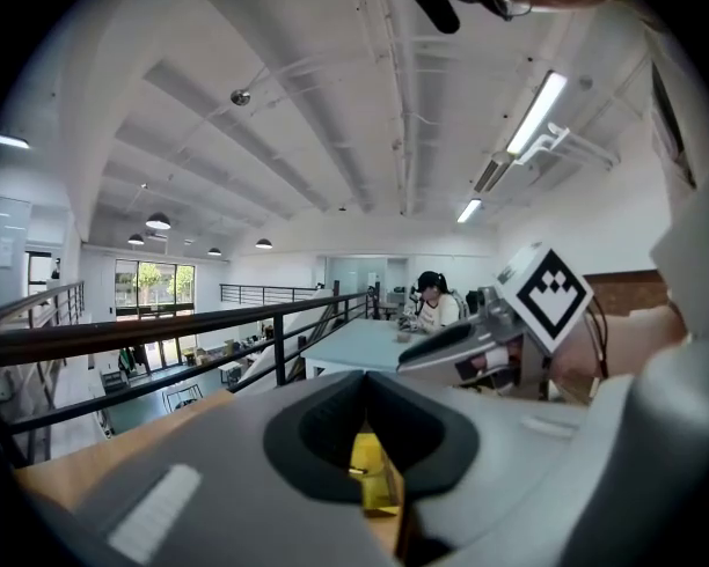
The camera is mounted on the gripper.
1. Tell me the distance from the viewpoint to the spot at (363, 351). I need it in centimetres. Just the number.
104.5
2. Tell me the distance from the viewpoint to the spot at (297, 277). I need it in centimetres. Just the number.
606.8
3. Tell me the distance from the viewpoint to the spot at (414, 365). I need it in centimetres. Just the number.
16.7
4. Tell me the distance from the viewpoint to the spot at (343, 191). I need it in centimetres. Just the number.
459.5
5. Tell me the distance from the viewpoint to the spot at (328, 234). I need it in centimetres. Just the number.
574.2
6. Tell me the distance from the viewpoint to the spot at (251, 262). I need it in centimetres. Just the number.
649.0
